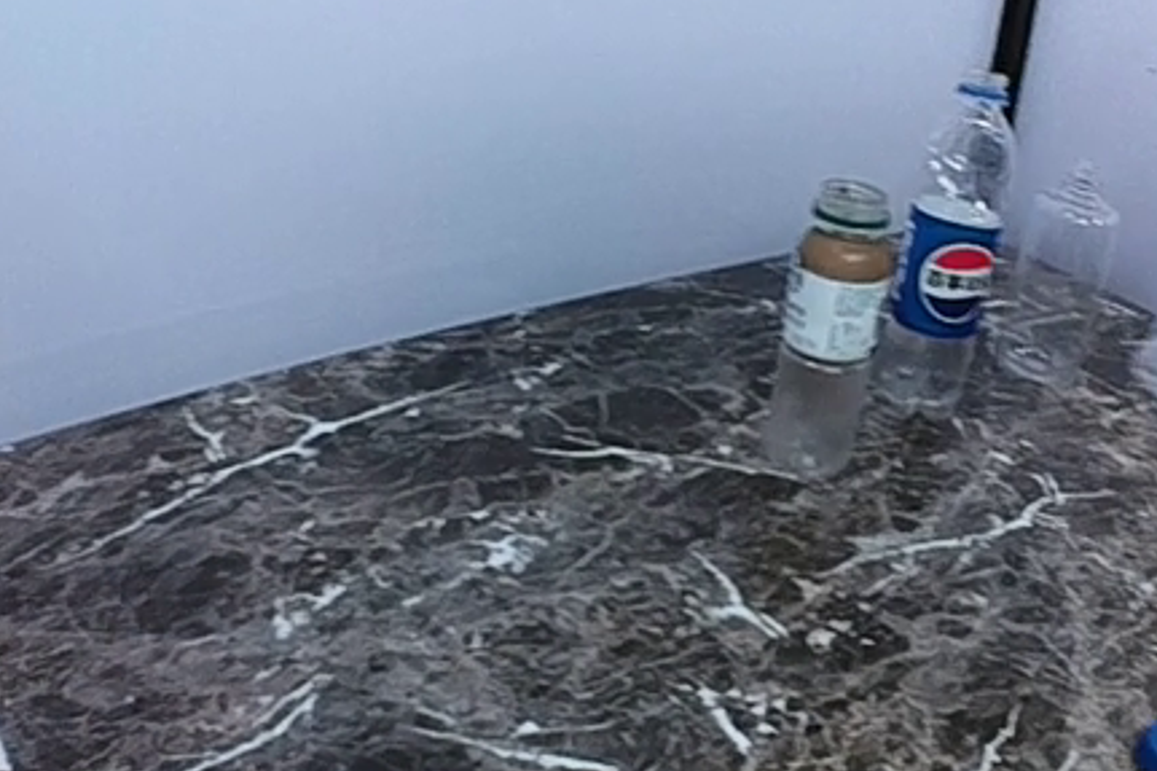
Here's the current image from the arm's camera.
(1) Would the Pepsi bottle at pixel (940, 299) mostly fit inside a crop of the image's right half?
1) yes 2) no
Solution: 1
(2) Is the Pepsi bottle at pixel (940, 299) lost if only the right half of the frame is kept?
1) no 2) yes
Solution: 1
